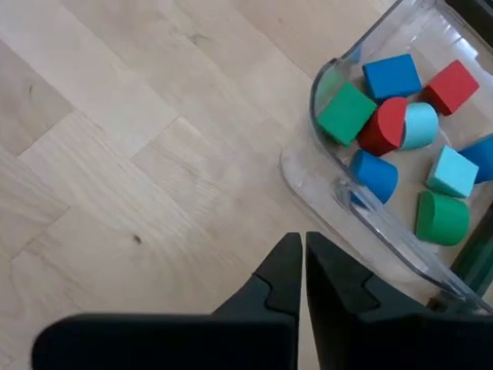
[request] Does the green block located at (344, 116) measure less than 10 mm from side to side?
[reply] No
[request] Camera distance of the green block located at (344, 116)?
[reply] About 242 mm
